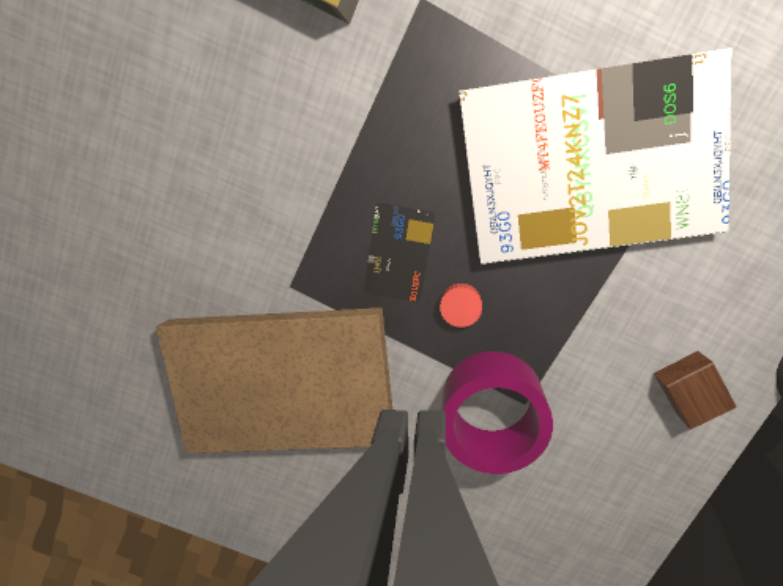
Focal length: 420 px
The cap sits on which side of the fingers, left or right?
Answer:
Right.
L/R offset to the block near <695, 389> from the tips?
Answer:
23.6cm to the right.
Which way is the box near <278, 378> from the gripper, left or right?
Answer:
Left.
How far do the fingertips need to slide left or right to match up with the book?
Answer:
13.6cm to the right.
